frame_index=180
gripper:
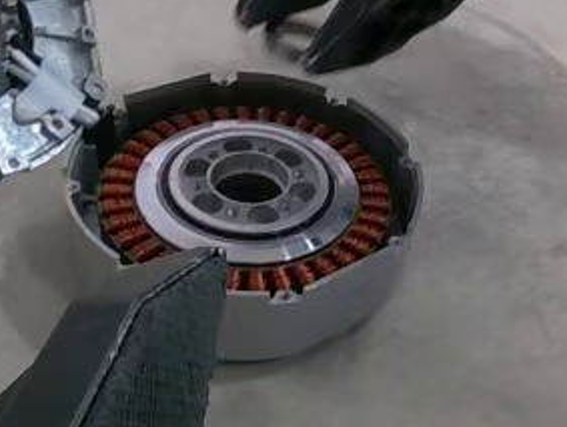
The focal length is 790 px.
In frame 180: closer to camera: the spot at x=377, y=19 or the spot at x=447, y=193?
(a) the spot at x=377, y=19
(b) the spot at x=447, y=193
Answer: a
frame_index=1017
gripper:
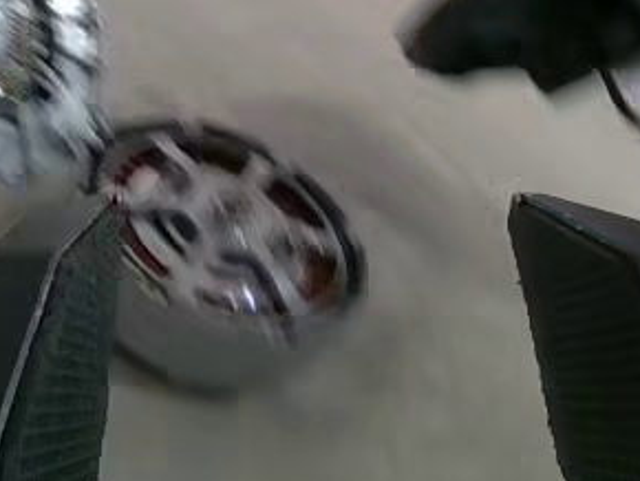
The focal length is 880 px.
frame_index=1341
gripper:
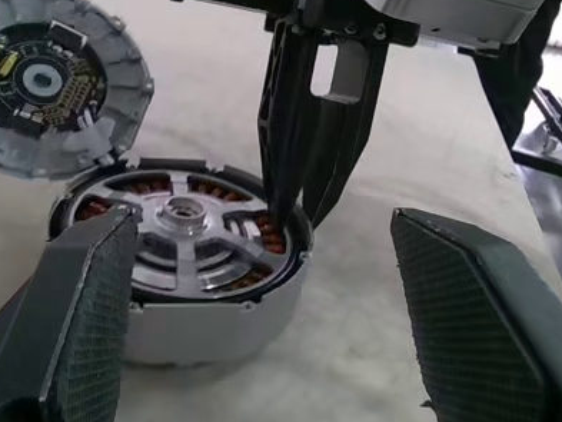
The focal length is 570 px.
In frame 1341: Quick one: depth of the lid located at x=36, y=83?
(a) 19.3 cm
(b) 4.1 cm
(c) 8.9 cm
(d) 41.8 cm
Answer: a
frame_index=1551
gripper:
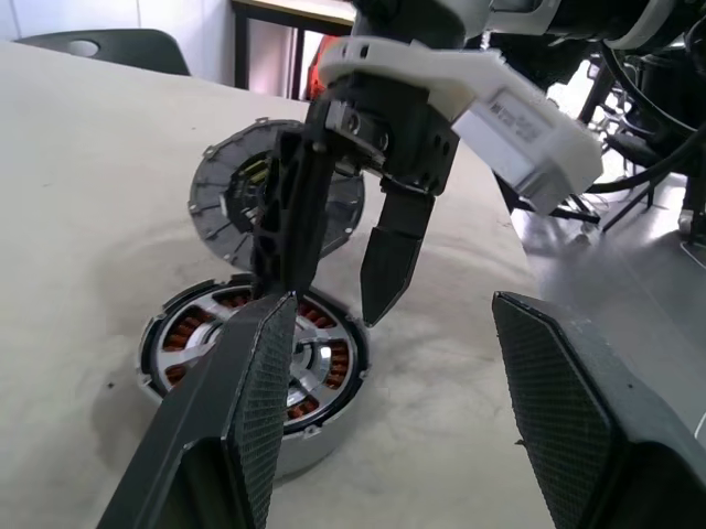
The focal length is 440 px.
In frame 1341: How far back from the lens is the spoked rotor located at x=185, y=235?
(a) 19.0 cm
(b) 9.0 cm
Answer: a
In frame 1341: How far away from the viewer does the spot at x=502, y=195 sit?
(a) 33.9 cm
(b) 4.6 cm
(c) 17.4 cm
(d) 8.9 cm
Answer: a
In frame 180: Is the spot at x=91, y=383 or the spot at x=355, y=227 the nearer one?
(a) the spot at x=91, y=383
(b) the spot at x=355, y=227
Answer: a
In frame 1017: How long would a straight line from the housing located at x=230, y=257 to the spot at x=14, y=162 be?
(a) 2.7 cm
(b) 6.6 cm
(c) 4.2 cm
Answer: b
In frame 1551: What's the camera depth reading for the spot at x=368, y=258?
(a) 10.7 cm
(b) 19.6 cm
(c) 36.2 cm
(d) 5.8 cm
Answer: b
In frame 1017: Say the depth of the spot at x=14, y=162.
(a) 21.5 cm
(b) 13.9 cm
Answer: a
